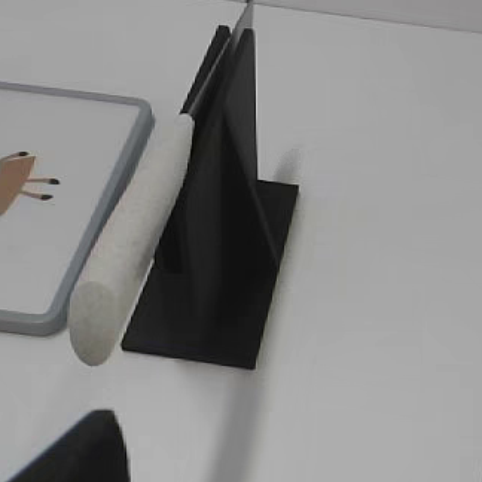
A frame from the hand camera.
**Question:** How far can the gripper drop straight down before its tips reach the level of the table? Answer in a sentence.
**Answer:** I'd estimate 0.240 m.

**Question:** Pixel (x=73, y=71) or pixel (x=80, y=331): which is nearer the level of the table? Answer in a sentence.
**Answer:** Pixel (x=73, y=71) is lower.

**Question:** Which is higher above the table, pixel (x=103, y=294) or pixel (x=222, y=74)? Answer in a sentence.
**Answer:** Pixel (x=103, y=294) is higher.

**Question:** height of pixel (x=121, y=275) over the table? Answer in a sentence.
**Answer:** It's 0.149 m up.

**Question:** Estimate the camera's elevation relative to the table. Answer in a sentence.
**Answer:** It's 0.351 m up.

